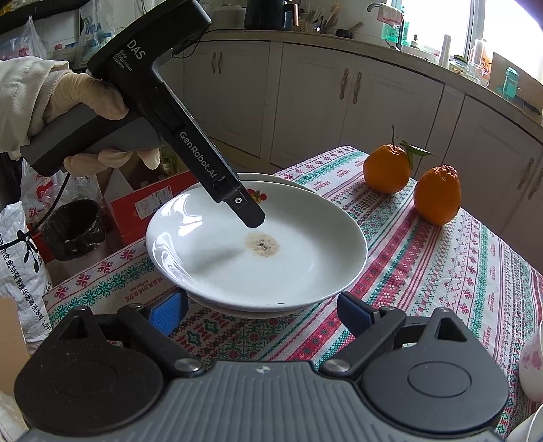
(1) Which is the more faraway one, the plates at x=305, y=245 or the black bin at x=73, y=228?
Solution: the black bin
(2) The spot at pixel x=111, y=304 closer than the spot at pixel x=189, y=81? Return a boolean.
Solution: true
(3) Depth estimate for the spot at pixel x=126, y=287, please.
Solution: 21.0 cm
(4) The spot at pixel x=216, y=270 vs the spot at pixel x=430, y=121: is the first one farther from the camera? Return a boolean.
Solution: false
(5) In this picture, how far from the camera is the spot at pixel x=381, y=427?
Solution: 3.6 cm
